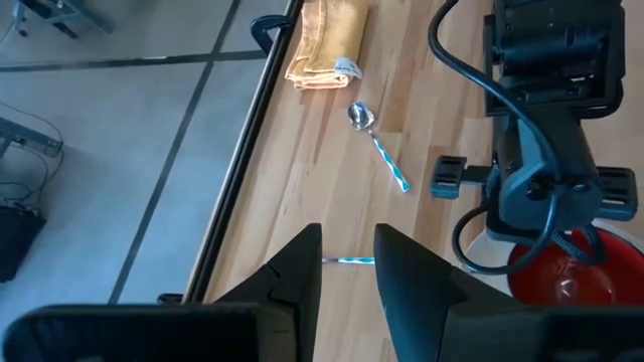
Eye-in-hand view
Find a spoon. Give the pixel, then the depth in centimeters. Answer: [377, 141], 51.9 cm
